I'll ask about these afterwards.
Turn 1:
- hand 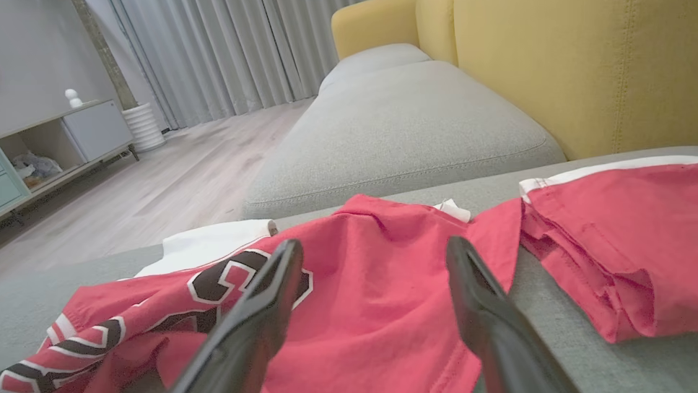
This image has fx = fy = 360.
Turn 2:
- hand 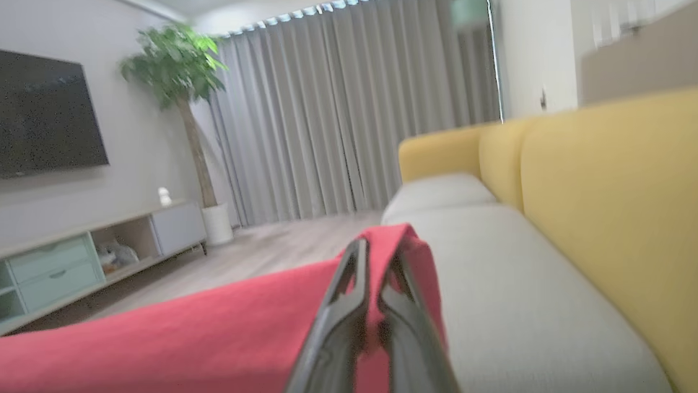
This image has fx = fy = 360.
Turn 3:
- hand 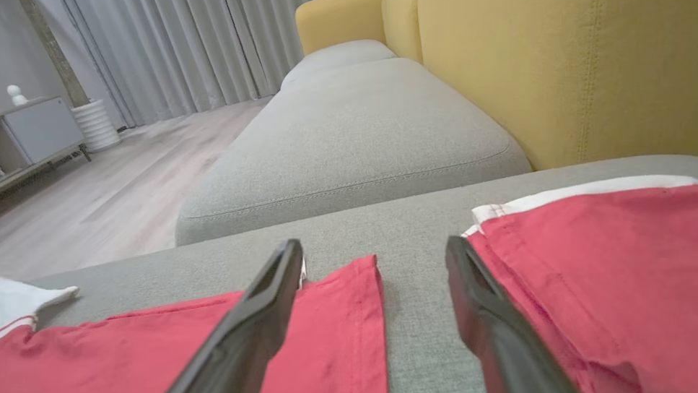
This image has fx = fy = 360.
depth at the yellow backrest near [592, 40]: 0.398 metres
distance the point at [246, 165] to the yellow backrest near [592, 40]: 0.508 metres
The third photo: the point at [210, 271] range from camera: 0.298 metres
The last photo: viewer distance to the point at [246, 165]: 0.598 metres
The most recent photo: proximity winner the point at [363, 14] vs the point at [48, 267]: The point at [48, 267]
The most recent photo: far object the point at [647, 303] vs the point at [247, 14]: The point at [247, 14]
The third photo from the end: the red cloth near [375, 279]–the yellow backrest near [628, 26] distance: 0.461 metres
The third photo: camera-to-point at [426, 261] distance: 0.241 metres
